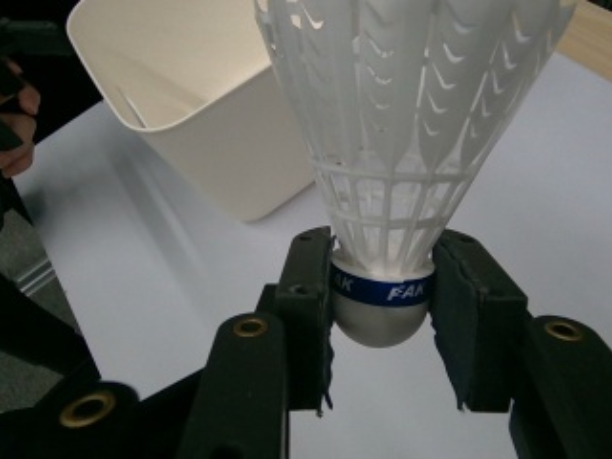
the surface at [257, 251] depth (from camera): 37.1 centimetres
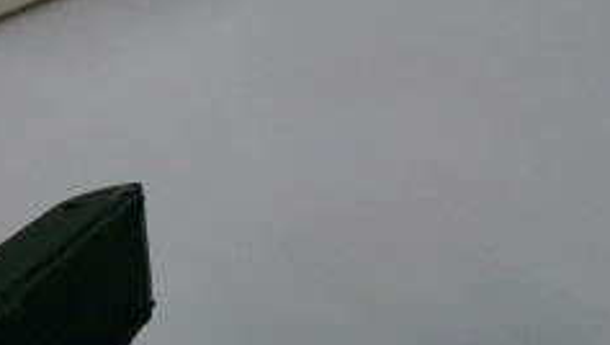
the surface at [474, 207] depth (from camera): 21.2 centimetres
